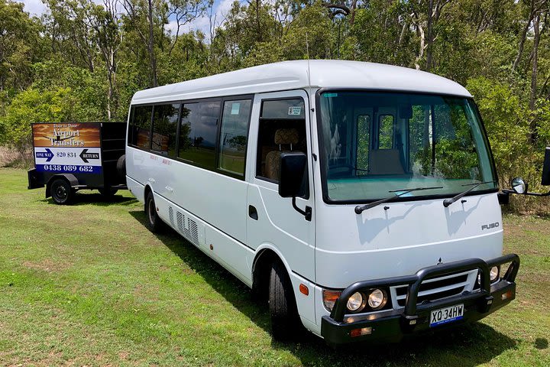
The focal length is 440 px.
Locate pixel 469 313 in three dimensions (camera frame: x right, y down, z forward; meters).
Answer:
(1.57, 1.05, 3.58)

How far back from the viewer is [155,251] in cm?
721

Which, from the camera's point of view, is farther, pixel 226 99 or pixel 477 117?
pixel 226 99

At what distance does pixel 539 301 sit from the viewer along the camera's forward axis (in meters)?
5.21

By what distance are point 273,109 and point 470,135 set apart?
72.1 inches

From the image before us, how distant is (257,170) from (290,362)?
1.78m

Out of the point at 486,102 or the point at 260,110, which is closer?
the point at 260,110

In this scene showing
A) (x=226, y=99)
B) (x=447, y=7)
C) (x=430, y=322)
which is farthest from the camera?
(x=447, y=7)

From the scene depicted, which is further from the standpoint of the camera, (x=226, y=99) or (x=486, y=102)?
(x=486, y=102)

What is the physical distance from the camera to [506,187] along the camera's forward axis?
1042 centimetres

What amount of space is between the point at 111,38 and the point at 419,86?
2508 cm

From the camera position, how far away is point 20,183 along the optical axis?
50.3ft

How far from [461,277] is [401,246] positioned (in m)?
0.67

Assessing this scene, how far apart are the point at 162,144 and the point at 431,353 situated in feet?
17.5

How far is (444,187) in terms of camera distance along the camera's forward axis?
12.2 feet

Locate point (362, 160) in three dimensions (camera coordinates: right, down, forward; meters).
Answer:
(0.72, -0.19, 3.61)

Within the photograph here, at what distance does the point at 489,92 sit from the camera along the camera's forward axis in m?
10.3

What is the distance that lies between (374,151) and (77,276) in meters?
4.27

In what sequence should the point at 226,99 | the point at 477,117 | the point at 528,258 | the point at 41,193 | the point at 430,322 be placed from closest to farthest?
the point at 430,322 → the point at 477,117 → the point at 226,99 → the point at 528,258 → the point at 41,193

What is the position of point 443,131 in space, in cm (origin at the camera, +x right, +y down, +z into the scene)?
(152, -46, 398)

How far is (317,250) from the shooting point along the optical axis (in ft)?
11.0

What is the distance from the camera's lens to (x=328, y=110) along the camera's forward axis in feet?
11.4

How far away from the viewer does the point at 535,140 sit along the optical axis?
11008 millimetres
